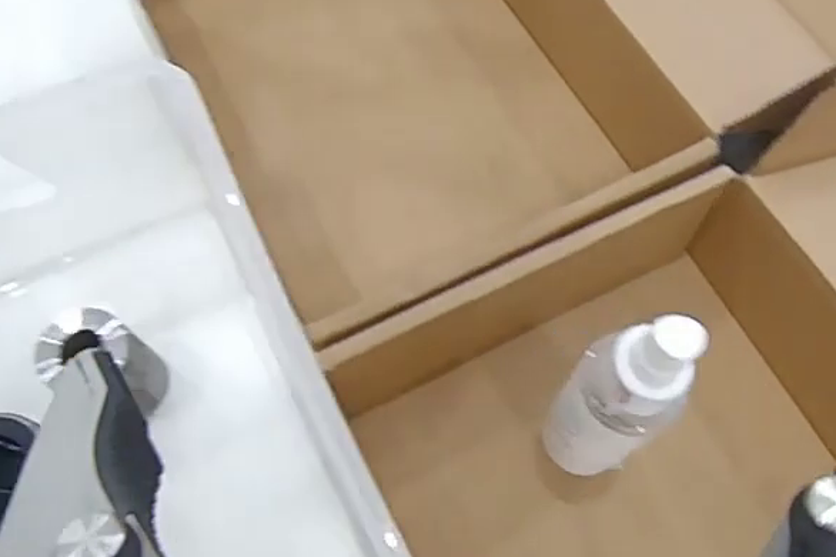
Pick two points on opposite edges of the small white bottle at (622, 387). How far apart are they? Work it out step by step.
Real span ≈ 3.8 cm
Edges: (586, 351), (663, 429)
Span in the image = √((663 − 586)² + (429 − 351)²) = 110 px
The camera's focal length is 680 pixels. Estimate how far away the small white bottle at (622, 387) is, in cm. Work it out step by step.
Distance from the camera = focal length × real span / span in the image = 680 × 3.8 / 110 = 23.5 cm
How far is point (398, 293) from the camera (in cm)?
28.1
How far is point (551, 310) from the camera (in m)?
0.337
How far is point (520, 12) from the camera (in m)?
0.417
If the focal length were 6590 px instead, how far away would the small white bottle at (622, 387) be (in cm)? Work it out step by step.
Distance from the camera = focal length × real span / span in the image = 6590 × 3.8 / 110 = 227.7 cm
